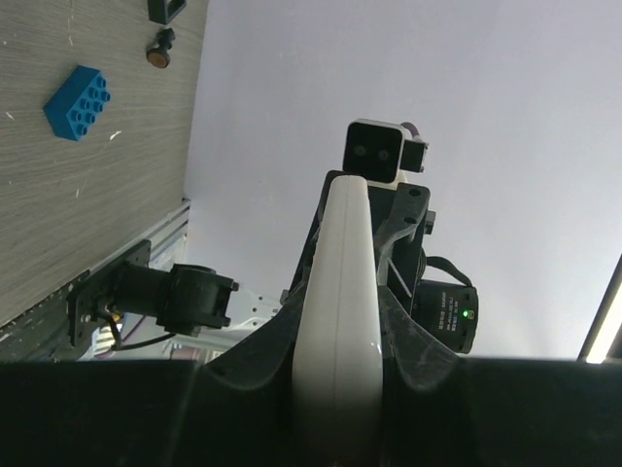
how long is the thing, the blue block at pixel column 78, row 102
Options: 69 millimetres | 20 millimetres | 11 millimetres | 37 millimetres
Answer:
69 millimetres
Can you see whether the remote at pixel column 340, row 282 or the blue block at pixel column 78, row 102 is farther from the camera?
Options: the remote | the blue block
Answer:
the blue block
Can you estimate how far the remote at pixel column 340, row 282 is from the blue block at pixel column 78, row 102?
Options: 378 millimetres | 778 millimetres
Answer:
378 millimetres
